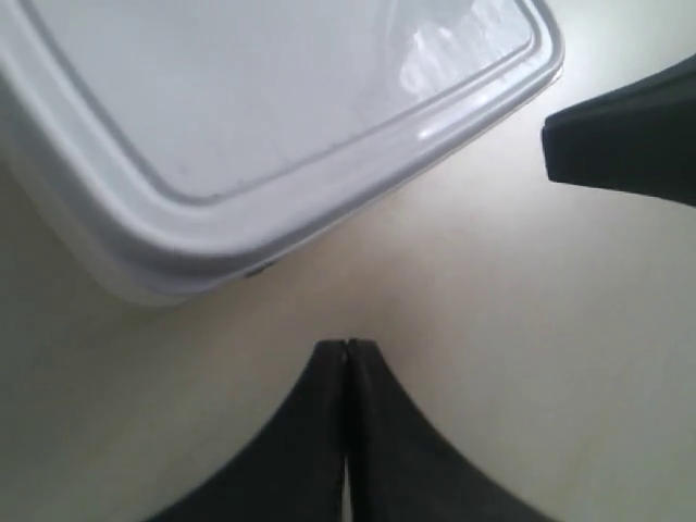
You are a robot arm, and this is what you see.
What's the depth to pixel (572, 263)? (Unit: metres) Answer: 0.25
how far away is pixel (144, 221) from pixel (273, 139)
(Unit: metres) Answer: 0.03
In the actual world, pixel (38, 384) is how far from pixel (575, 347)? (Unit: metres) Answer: 0.20
